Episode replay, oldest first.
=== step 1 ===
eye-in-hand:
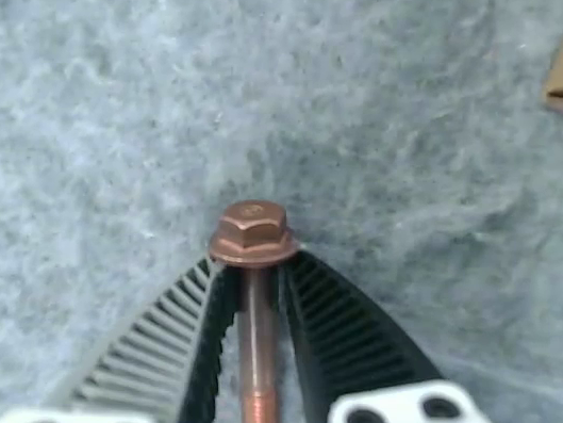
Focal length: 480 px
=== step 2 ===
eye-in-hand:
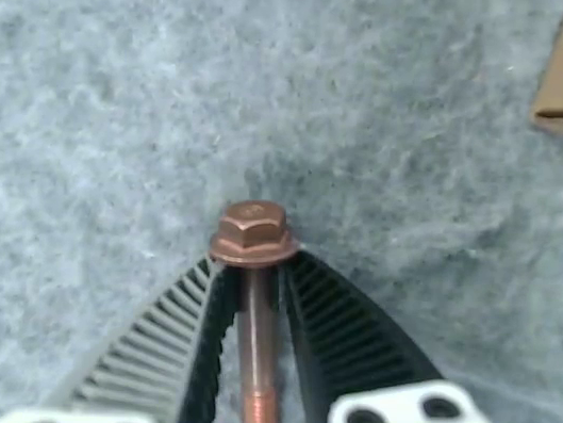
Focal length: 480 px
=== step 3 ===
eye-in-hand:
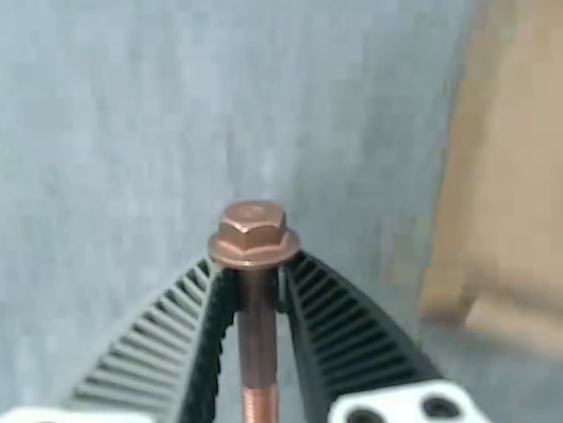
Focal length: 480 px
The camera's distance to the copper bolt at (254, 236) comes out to 11.1 cm.
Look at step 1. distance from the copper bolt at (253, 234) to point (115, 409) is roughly 4.7 cm
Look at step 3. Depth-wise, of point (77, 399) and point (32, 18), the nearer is point (77, 399).
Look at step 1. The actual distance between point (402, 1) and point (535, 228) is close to 7.2 cm.
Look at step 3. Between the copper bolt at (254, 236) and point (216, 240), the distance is 1.1 cm.
